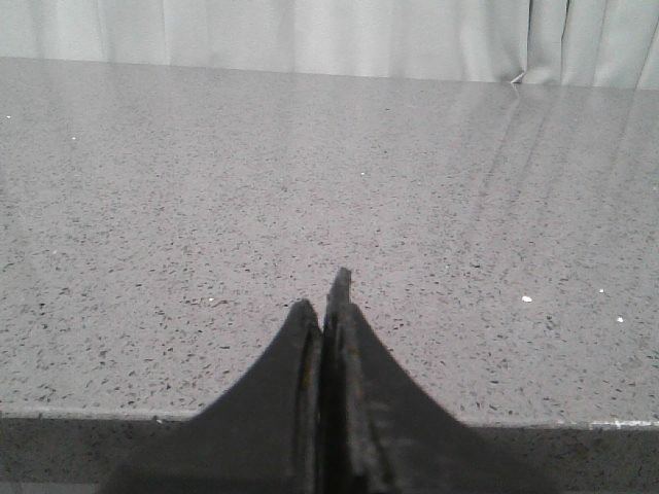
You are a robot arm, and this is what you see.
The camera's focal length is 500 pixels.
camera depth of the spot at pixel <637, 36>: 0.737 metres
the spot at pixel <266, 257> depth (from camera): 0.288 metres
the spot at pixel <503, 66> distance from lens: 0.756 metres
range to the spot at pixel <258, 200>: 0.355 metres
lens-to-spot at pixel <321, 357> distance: 0.106 metres
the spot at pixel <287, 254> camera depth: 0.291 metres
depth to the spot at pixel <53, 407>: 0.187 metres
